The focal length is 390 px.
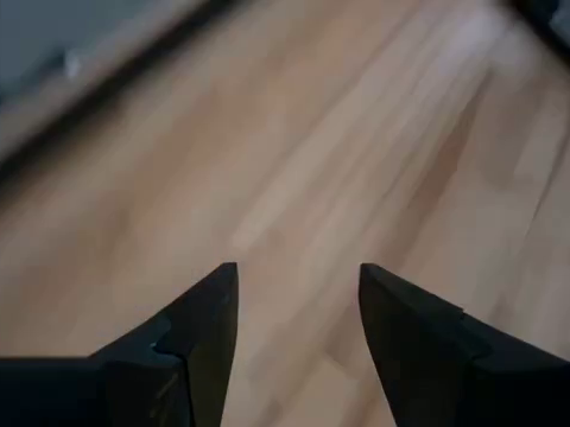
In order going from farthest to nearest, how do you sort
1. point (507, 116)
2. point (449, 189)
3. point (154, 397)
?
point (507, 116)
point (449, 189)
point (154, 397)

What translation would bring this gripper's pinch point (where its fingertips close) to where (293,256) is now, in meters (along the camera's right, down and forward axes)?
(0.001, 0.016, 0.216)

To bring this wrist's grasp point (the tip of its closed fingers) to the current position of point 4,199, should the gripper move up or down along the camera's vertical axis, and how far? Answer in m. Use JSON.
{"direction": "up", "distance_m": 0.030}

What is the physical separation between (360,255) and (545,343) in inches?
8.99

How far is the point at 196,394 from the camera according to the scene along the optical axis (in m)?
0.064

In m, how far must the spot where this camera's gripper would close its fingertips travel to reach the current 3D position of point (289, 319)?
0.210

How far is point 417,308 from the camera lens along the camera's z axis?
0.078m

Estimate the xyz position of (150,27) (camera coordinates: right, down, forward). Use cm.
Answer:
(-11.7, -16.1, 32.8)

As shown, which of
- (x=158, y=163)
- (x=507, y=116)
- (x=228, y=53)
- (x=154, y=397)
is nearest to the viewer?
(x=154, y=397)

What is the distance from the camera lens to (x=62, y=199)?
0.270m

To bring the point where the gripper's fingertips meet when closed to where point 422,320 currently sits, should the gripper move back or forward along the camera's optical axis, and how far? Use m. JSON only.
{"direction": "back", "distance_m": 0.036}

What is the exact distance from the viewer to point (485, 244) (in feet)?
1.342

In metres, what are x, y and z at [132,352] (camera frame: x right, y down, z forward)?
(-0.024, 0.022, 0.060)

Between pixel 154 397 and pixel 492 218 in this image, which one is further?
pixel 492 218

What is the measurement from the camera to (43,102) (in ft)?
0.906

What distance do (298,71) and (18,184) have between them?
263 mm

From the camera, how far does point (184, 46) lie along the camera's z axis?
1.117 ft

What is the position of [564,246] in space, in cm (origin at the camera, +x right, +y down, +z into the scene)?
(32.4, 3.8, 45.4)

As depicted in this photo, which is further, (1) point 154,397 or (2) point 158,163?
(2) point 158,163

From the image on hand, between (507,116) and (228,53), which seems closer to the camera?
(228,53)

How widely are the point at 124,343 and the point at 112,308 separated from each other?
0.739 feet

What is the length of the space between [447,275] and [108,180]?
0.318 metres

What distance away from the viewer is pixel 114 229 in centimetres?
27.8

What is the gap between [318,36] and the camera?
405mm

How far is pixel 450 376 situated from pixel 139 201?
268 millimetres

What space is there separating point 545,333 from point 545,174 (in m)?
0.193

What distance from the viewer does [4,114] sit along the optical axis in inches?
10.57
